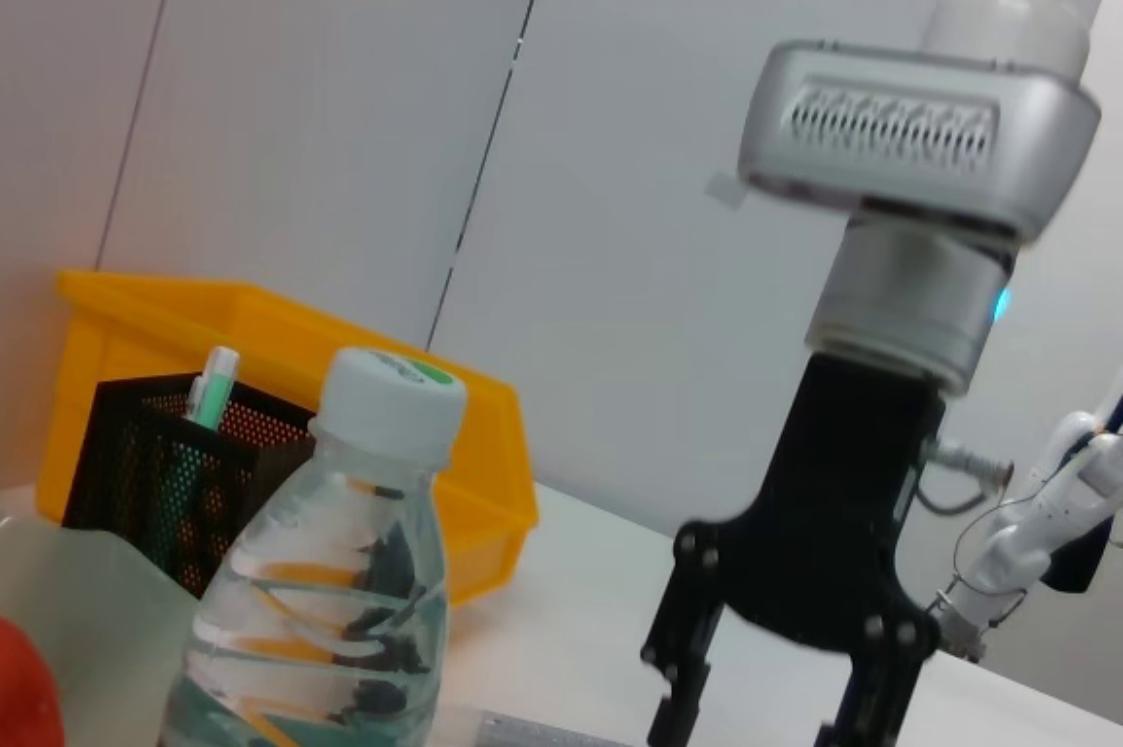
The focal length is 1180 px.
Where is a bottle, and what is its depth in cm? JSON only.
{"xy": [308, 681], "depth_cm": 24.9}
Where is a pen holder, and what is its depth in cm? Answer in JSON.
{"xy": [170, 485], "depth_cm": 42.5}
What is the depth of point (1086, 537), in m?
1.88
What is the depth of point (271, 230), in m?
0.73
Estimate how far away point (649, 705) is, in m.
0.57
